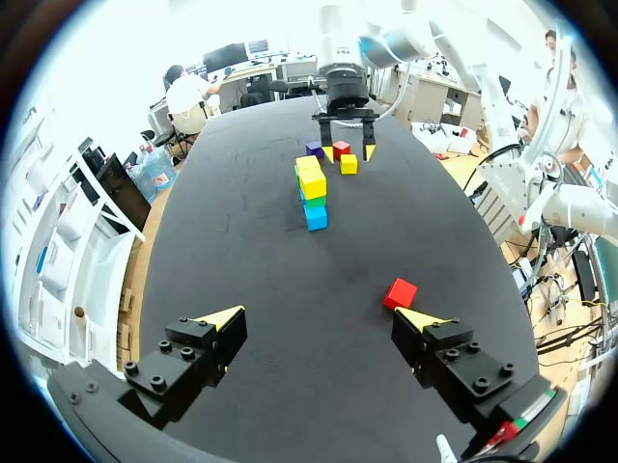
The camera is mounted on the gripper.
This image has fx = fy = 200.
Where along the depth axis is the point at [231, 198], counting from the camera, in cm?
38 centimetres
Range to the point at [239, 142], in cm?
51 centimetres
Distance from camera to the point at [183, 153]: does it exceed 400 centimetres?
nope
Let me know the depth of the point at [189, 134]. Measure in cm.
162 centimetres
how far away is the point at [416, 325] from the camera in this shot
Measure in cm.
8 centimetres
What's the depth of the point at [215, 321] in this frame, in cm?
9 centimetres
